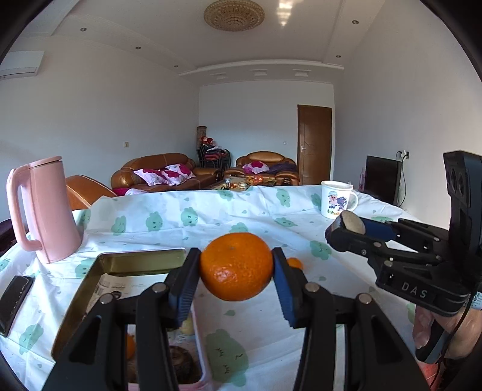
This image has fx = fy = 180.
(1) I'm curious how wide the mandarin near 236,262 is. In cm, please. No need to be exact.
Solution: 4 cm
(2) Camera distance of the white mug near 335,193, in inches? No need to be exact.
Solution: 18 in
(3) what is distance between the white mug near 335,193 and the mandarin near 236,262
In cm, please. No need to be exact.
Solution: 46 cm
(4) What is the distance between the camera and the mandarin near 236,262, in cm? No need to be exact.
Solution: 10 cm
